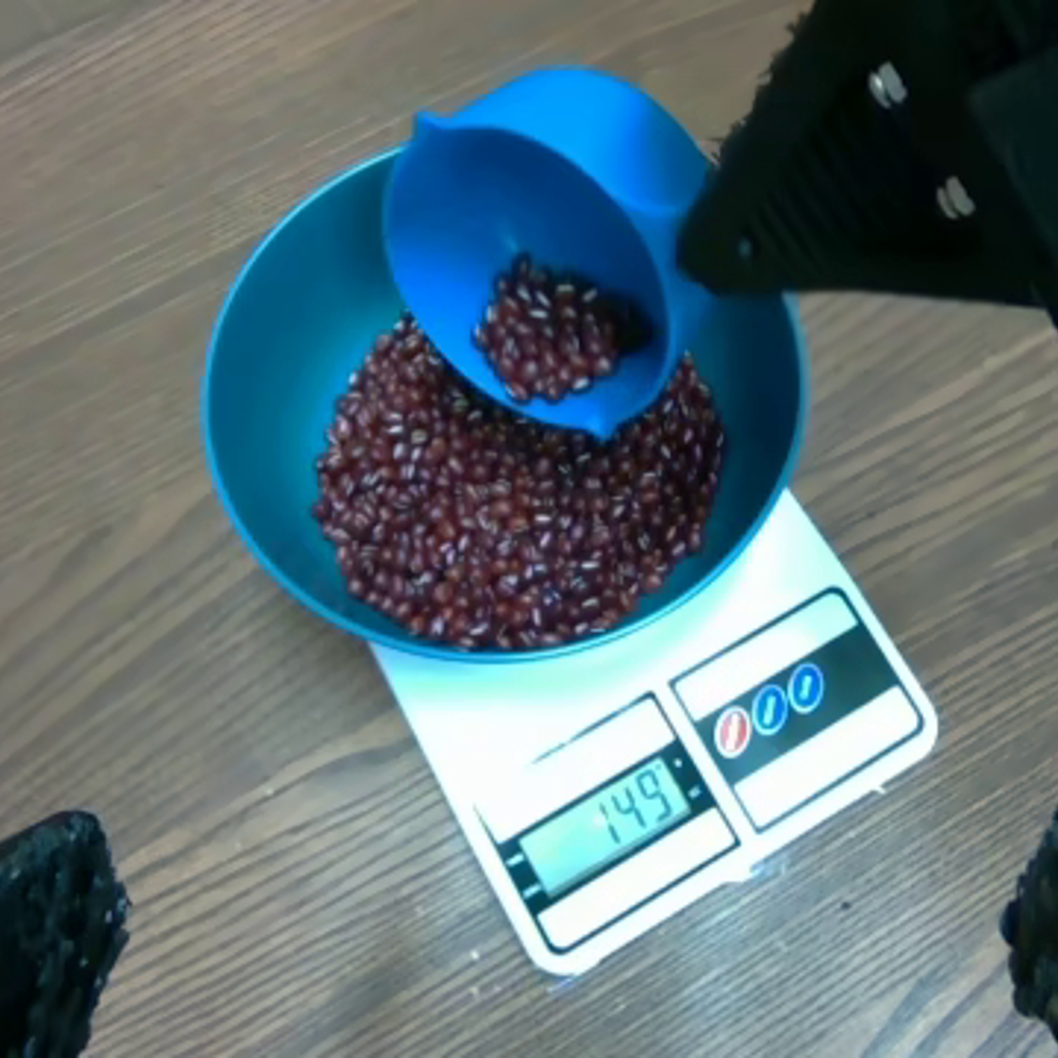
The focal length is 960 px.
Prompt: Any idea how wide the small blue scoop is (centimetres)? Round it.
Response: approx. 9 cm

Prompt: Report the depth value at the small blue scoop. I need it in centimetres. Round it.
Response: approx. 25 cm

